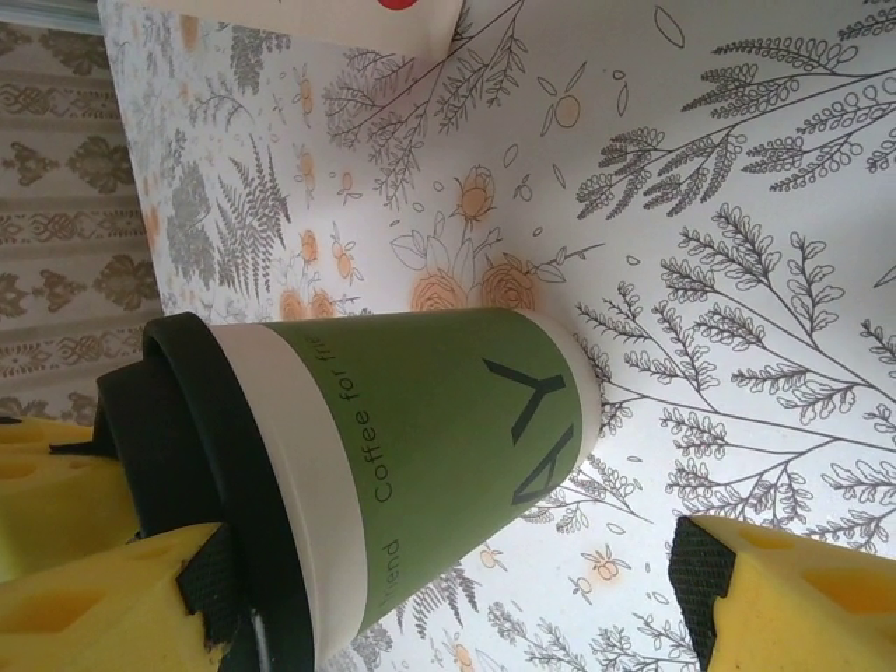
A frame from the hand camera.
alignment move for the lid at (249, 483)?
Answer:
Move the gripper 3.6cm left and 0.9cm up.
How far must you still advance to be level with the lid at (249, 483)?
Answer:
Something like 0.5cm.
